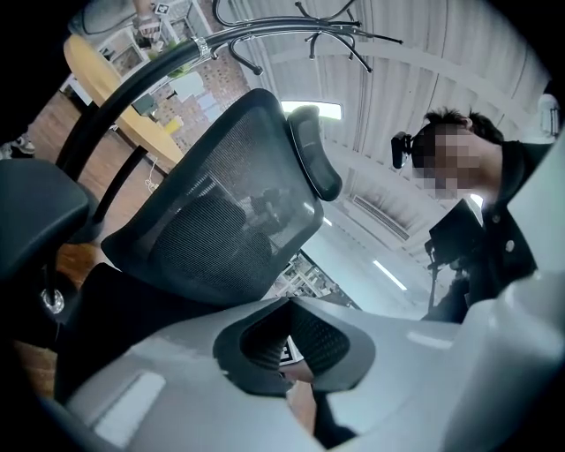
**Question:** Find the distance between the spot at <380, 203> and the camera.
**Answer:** 227 cm.

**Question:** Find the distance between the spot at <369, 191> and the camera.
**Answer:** 229 cm.

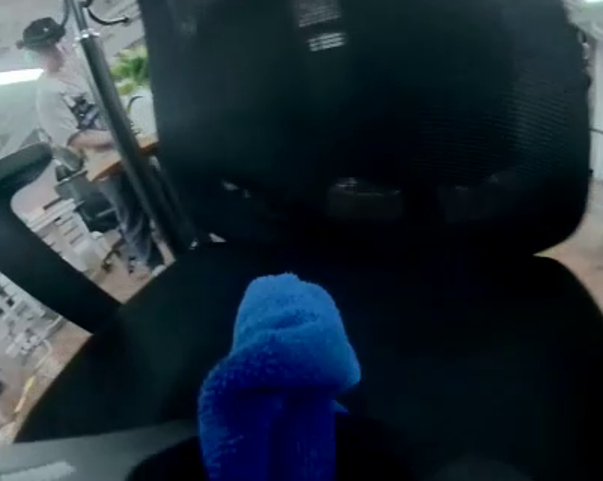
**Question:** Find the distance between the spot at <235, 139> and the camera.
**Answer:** 23 cm.

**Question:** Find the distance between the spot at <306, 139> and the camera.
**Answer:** 22 cm.

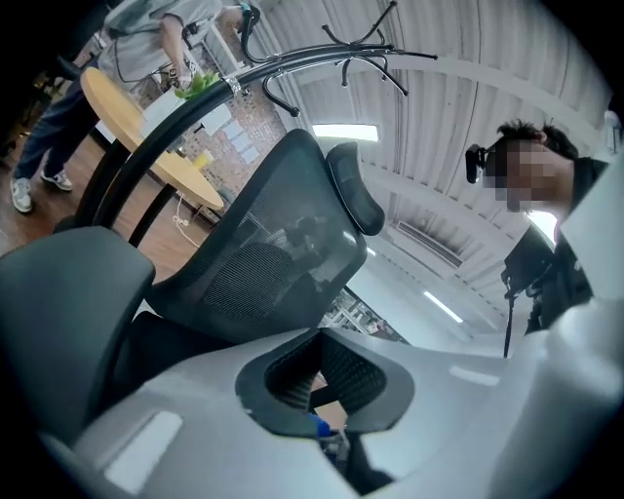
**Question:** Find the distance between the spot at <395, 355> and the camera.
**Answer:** 6 cm.

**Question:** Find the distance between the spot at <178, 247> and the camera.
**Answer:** 123 cm.

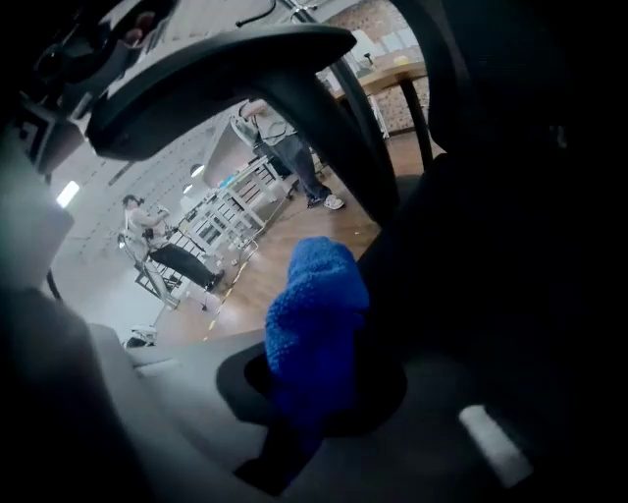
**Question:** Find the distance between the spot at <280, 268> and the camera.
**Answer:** 117 cm.

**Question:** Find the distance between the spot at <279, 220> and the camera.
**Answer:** 182 cm.

